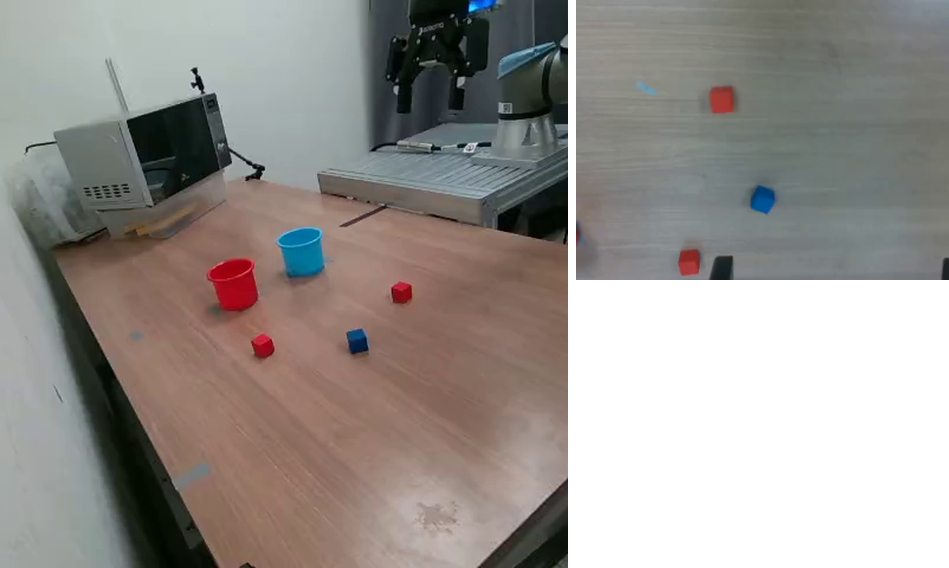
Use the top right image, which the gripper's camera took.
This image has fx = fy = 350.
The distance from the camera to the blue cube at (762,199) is 0.474 m.
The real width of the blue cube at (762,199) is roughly 0.033 m.
